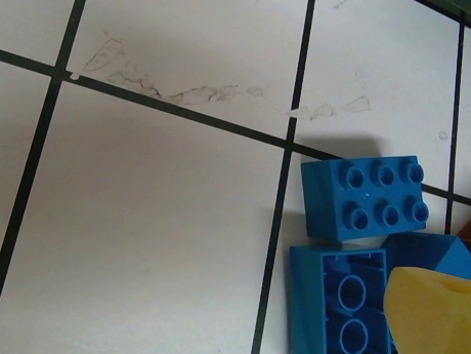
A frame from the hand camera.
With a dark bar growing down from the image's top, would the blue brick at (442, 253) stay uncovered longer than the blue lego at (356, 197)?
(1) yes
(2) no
1
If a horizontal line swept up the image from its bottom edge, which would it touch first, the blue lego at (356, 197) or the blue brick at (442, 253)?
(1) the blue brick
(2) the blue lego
1
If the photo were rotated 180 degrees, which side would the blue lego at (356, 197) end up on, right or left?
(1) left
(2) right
1
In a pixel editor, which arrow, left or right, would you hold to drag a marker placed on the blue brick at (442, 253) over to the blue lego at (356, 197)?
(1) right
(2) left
2
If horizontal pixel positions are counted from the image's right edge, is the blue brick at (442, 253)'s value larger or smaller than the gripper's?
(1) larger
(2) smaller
2
